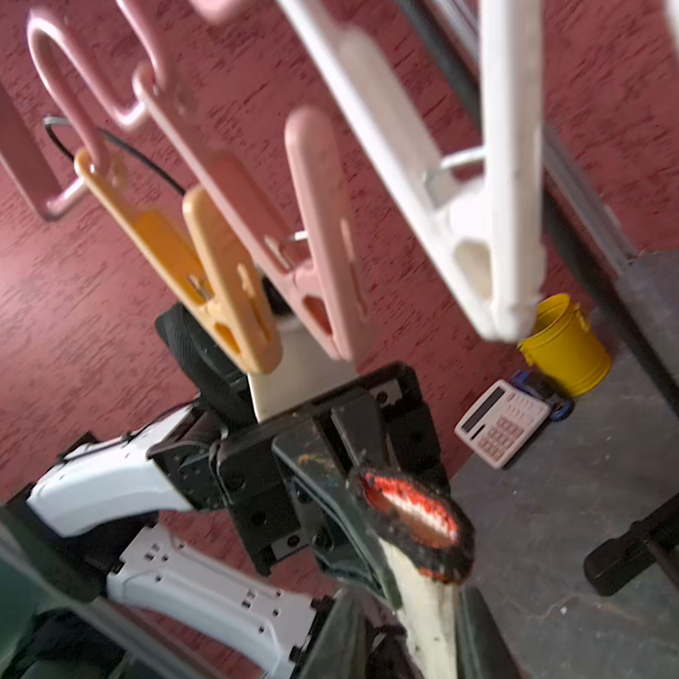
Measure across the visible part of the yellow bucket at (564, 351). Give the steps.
Real span ≈ 9.7 cm
Edge pixels: (533, 366), (591, 330)
Span in the image = √((591 - 533)² + (366 - 330)²) = 68 px
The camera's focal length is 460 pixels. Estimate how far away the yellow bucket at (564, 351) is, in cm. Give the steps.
Distance from the camera = focal length · real span / span in the image = 460 · 9.7 / 68 = 65.6 cm
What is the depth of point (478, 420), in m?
0.79
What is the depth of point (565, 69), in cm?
74.3
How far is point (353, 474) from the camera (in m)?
0.17
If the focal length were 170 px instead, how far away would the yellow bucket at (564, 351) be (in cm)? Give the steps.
Distance from the camera = focal length · real span / span in the image = 170 · 9.7 / 68 = 24.2 cm
